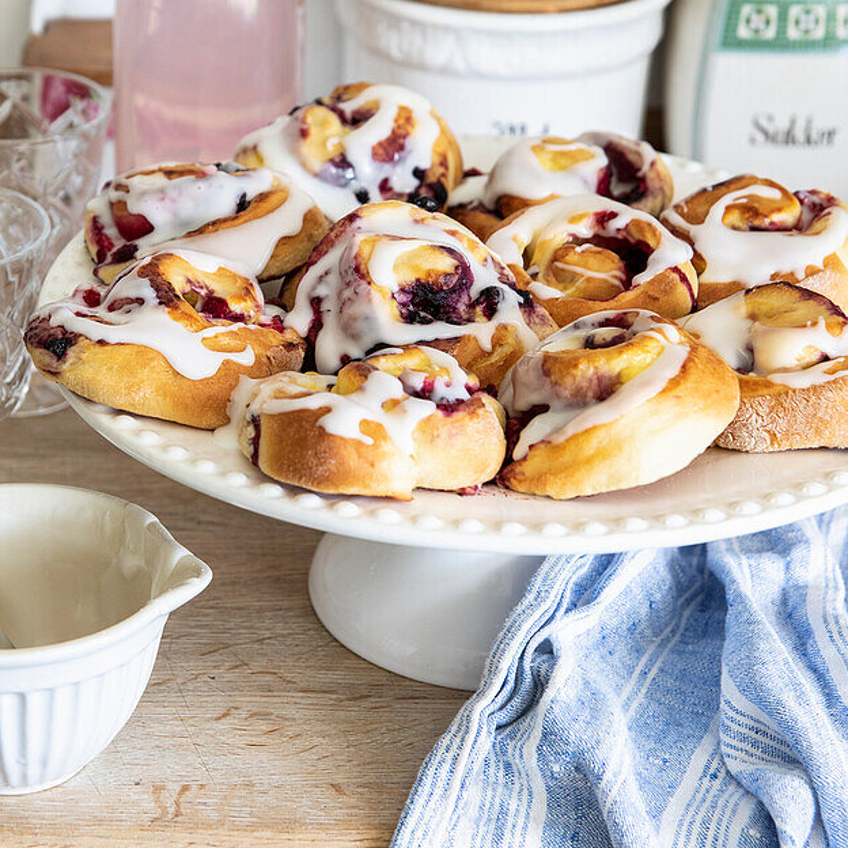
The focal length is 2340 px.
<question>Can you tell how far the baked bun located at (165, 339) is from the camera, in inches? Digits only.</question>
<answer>33.0</answer>
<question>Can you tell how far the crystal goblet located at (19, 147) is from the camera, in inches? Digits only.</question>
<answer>39.7</answer>
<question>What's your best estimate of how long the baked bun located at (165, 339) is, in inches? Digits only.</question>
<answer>3.9</answer>
